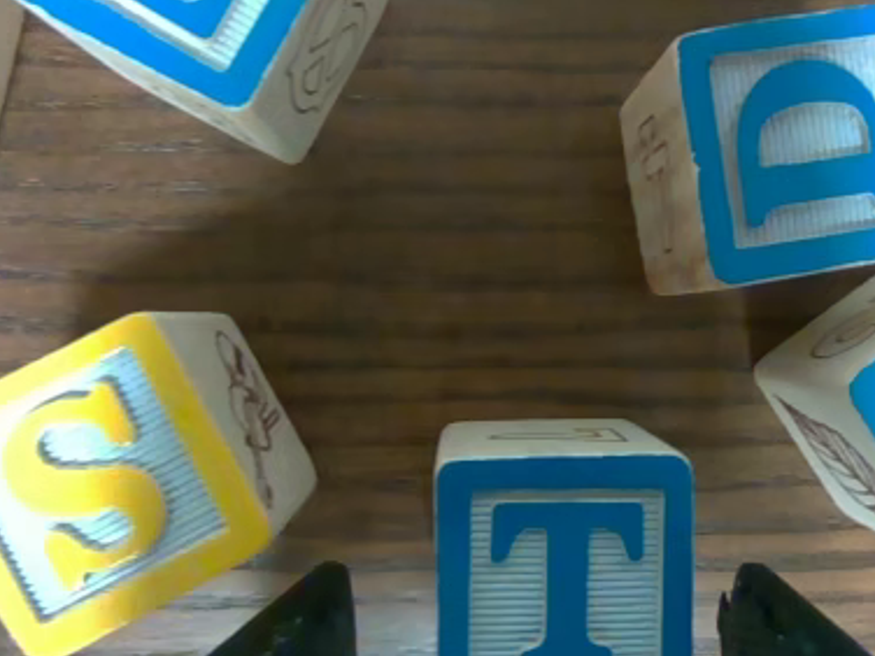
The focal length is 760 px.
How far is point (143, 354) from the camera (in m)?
0.083
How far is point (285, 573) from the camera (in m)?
0.114
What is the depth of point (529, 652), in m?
0.087
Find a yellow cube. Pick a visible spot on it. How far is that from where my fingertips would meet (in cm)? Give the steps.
Where the fingertips would meet: pixel (525, 608), depth ≈ 9.5 cm
Yellow cube: pixel (117, 471), depth ≈ 8.2 cm
Forward = object depth − fingertip depth = 8.2 − 9.5 = -1.3 cm
Right of the fingertips ≈ -4.5 cm
Down from the fingertips ≈ -1.9 cm
Distance = √(forward² + right² + down²) = √((-1.3)² + (-4.5)² + (-1.9)²) = 5.1 cm
